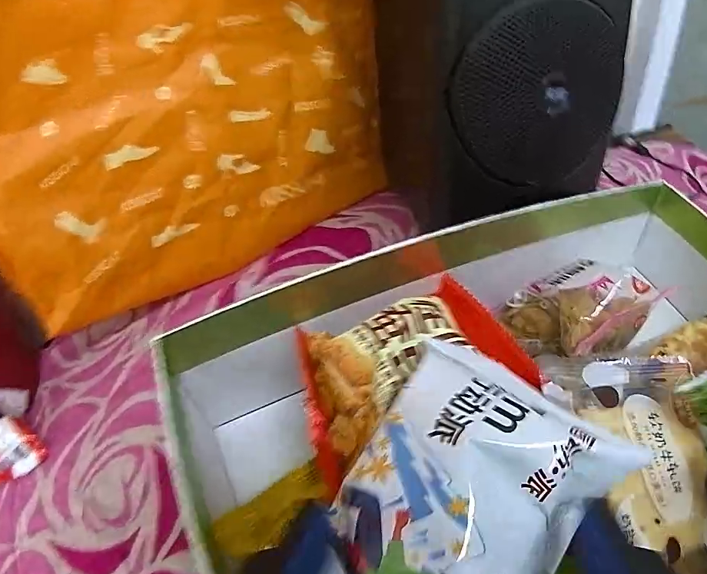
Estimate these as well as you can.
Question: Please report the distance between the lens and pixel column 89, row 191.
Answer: 21.6 centimetres

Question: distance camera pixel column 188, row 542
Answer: 17.9 centimetres

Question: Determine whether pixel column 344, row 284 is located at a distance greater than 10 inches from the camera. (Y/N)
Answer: N

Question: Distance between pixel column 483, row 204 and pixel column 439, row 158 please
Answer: 3.7 centimetres

